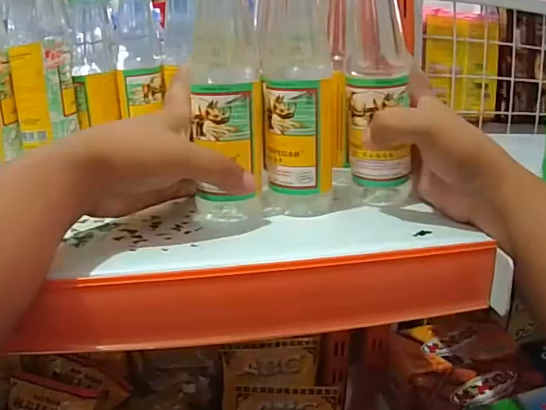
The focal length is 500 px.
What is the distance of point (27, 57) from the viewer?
1.327ft

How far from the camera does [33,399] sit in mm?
550

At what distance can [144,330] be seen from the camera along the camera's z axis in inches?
10.20

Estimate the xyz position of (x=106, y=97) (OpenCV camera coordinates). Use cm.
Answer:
(-16.0, -10.6, 46.1)

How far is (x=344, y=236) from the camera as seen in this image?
0.985 ft

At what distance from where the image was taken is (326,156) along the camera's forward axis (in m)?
0.328

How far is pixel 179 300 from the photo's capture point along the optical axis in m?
0.259

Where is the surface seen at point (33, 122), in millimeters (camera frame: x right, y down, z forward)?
(-222, -79, 425)

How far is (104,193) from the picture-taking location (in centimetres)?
27.9

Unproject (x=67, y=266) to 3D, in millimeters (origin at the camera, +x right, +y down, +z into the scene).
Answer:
(-116, 34, 266)

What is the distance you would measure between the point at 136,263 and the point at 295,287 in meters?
0.089

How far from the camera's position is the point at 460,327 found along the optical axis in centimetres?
69.6

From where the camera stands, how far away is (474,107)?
619 millimetres
